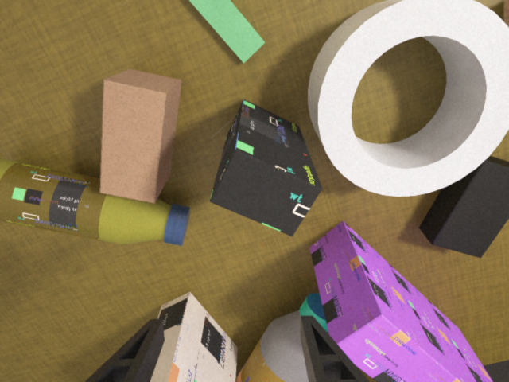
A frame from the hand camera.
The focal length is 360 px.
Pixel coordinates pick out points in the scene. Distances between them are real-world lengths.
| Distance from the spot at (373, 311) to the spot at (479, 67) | 5.9 inches |
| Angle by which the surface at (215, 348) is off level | 90 deg |
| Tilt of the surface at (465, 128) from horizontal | 90 deg |
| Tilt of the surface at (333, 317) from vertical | 0 deg |
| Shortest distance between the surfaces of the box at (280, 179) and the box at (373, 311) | 2.9 inches |
